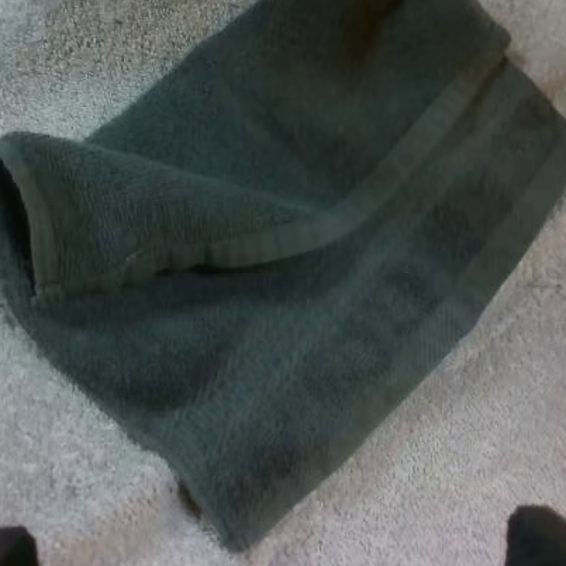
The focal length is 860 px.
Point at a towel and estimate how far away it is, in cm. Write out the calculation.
Position in the image: (249, 263)
Opposite edges: (168, 75), (436, 365)
Apparent span = √((436 − 168)² + (365 − 75)²) = 395 px
True span ≈ 17.6 cm
Depth = focal length × true span ÷ apparent span = 860 × 17.6 ÷ 395 = 38.3 cm
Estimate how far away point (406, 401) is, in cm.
37.2
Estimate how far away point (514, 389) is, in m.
0.39
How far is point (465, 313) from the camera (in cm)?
39.2
